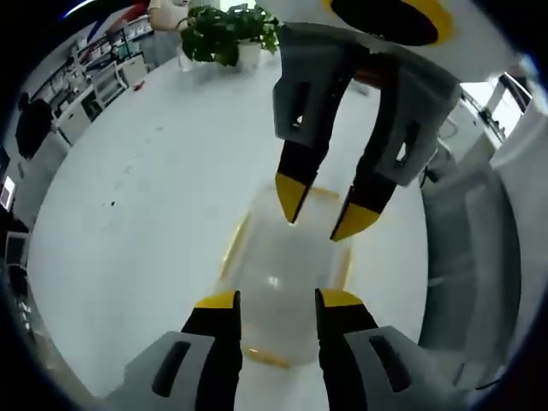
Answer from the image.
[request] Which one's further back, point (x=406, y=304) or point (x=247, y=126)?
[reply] Point (x=247, y=126) is further away.
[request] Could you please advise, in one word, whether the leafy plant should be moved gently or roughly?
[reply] Gently
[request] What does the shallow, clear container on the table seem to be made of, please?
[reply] It seems to be made of transparent plastic.
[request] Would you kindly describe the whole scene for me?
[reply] A wide-angle view looks over a large white table in what seems to be a lab or workshop. Two grippers with yellow tips, one reaching in from the top and one at the bottom edge, are near a clear, shallow container with yellowish edges. A green potted plant stands towards the back of the table, and there are cluttered work areas in the background.
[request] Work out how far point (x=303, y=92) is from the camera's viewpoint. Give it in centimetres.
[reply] Depth: 7.8 centimetres.
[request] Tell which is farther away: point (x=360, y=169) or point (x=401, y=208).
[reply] Farther: point (x=401, y=208)
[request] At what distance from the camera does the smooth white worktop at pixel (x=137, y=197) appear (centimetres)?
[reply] Its depth is about 25.8 centimetres.
